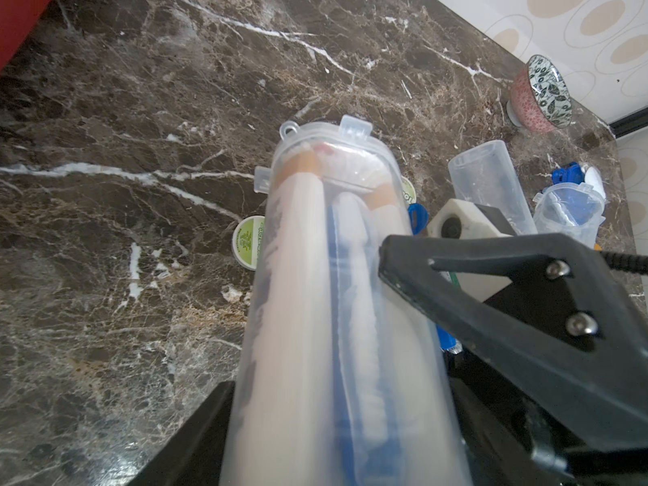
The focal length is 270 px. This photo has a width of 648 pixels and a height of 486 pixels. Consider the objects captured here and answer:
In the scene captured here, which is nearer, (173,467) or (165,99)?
(173,467)

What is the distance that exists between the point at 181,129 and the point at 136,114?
3.4 cm

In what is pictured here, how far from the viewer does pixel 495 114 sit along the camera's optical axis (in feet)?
1.44

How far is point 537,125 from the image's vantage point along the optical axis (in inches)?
16.22

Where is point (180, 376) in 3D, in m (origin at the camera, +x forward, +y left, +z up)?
(0.212, 0.108, -0.094)

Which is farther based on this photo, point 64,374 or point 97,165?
point 97,165

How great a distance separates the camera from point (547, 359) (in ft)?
0.23

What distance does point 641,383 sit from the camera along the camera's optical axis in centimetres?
6.5

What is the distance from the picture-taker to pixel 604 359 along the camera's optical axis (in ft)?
0.23

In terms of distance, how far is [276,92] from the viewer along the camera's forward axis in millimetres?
287

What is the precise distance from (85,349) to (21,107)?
16.8cm

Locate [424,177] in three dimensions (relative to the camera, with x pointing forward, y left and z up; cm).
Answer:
(35.0, -13.2, 8.1)

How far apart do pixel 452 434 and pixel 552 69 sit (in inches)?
23.40

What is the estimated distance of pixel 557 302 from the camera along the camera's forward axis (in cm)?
9.0

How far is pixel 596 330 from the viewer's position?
78 millimetres

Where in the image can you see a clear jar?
(331, 294)

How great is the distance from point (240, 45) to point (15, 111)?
0.606 ft

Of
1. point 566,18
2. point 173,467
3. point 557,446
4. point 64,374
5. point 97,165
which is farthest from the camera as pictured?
point 566,18
